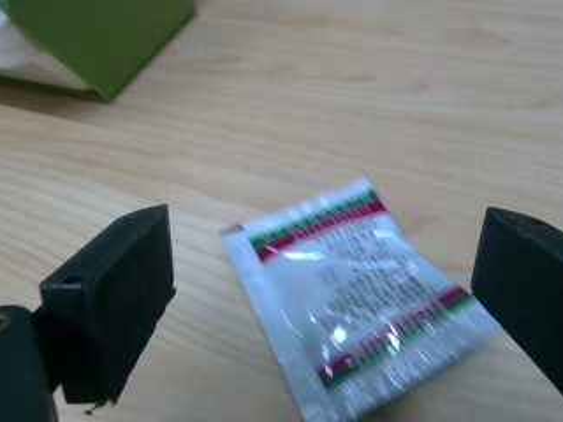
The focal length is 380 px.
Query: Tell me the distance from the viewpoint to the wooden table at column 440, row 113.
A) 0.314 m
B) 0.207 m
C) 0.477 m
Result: B
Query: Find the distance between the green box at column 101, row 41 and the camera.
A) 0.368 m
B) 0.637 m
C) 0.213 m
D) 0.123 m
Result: C
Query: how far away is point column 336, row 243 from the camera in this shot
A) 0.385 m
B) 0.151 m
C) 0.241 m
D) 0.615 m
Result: B
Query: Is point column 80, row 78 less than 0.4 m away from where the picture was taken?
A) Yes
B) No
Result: A
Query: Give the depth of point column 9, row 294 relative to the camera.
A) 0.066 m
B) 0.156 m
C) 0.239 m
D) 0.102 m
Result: B
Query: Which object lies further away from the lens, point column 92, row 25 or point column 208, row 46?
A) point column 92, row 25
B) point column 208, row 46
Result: B
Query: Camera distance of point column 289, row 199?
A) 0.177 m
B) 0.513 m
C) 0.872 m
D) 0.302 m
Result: A
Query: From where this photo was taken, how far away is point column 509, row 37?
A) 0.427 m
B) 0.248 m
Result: B
